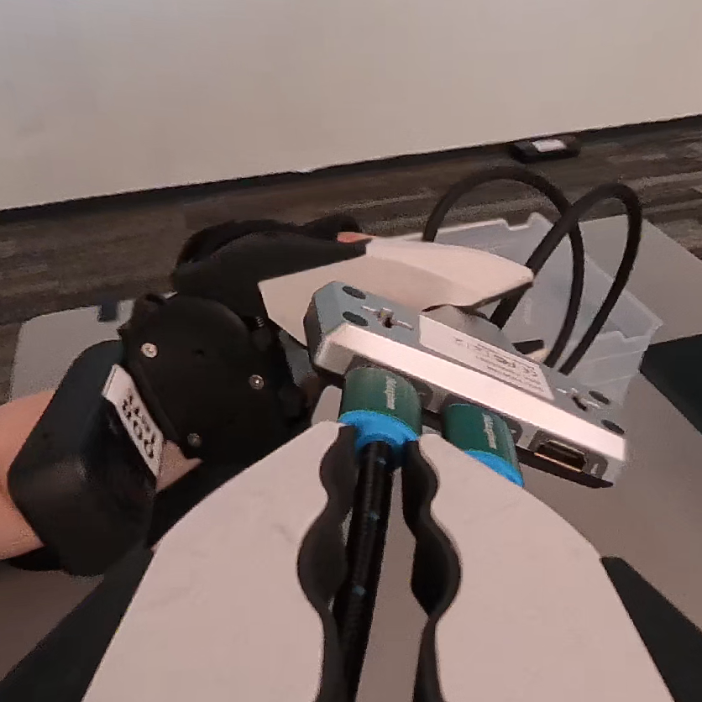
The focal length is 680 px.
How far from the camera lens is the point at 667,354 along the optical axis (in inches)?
25.62

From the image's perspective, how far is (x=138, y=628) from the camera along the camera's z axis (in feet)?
0.260

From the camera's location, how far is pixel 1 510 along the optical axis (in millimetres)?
439

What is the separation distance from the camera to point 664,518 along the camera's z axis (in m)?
0.478

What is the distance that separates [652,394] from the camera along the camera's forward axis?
60.1cm

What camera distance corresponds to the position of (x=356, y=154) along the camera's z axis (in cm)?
310.9

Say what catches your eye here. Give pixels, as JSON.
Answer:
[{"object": "cable", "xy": [365, 535]}]
